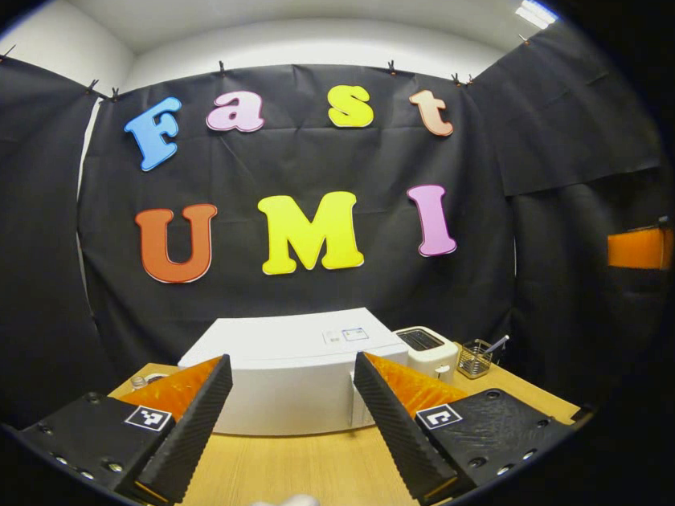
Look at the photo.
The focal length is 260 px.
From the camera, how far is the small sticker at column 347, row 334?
17.6 in

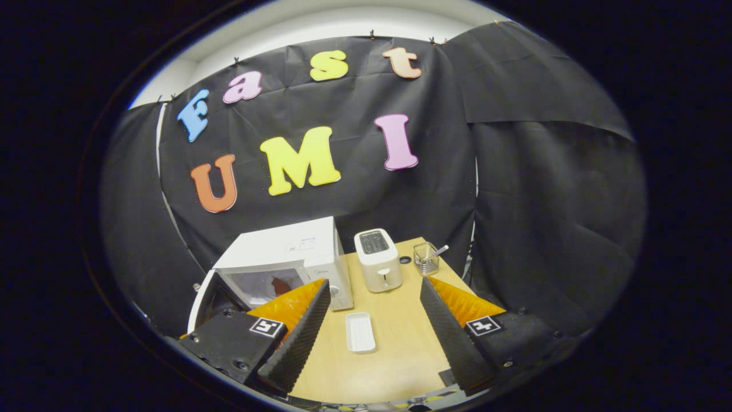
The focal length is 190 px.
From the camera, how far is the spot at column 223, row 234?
30.6 in

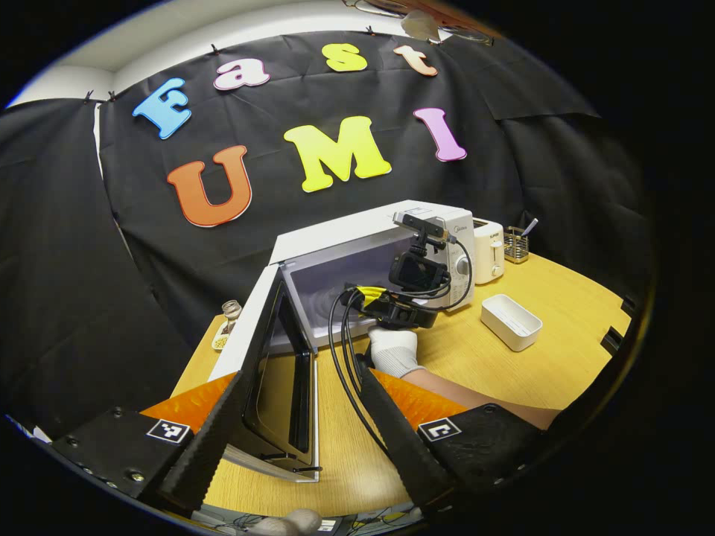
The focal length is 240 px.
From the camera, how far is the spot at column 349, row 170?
30.8 in

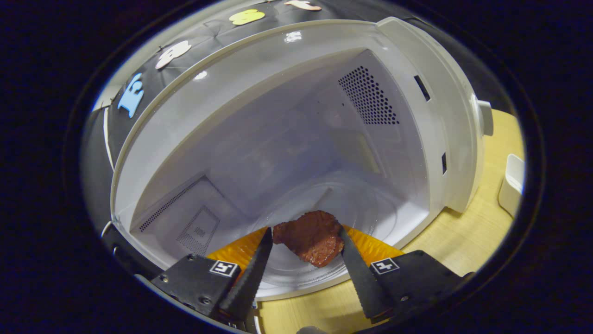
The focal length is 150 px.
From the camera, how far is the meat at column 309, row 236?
4.5 in

